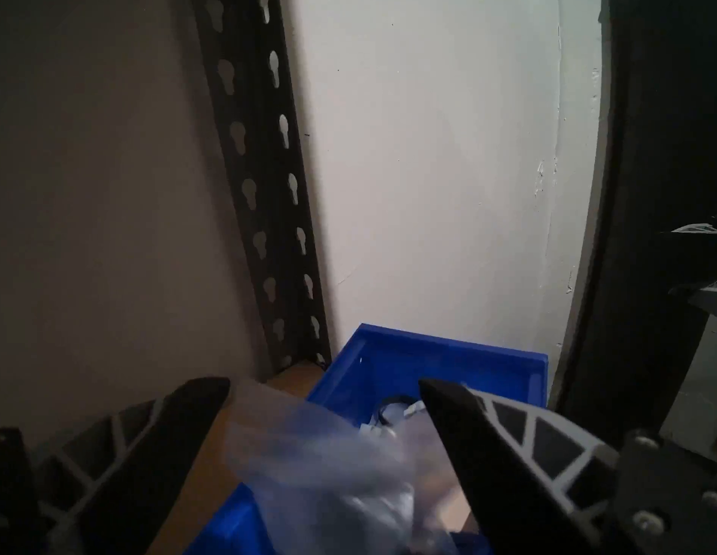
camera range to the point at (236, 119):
9.0 in
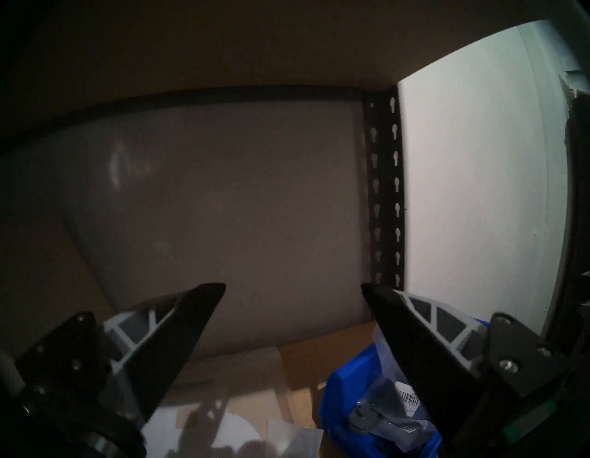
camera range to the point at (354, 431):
7.2 in
